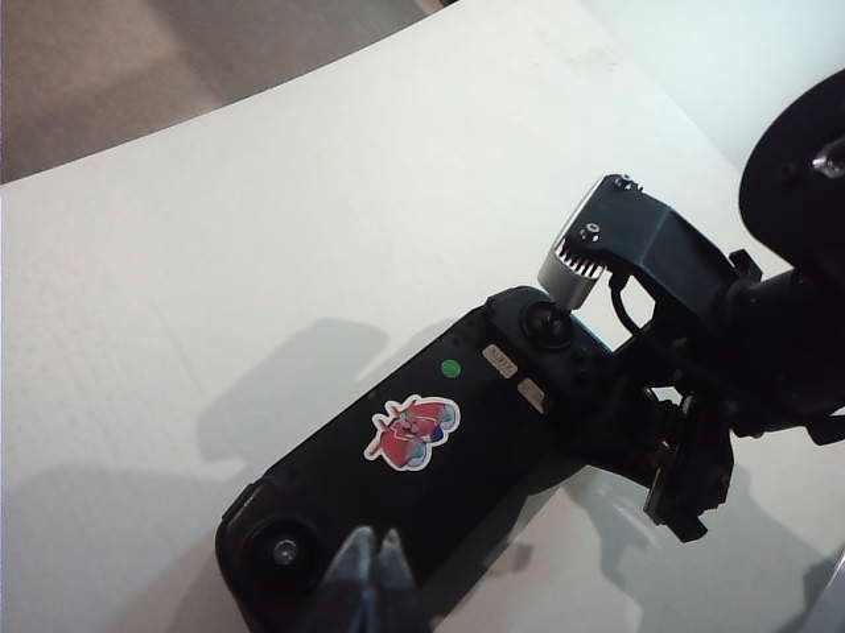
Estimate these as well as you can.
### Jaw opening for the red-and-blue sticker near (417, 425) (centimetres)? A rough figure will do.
4 centimetres.

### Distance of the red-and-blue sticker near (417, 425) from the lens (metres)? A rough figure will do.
0.29 metres.

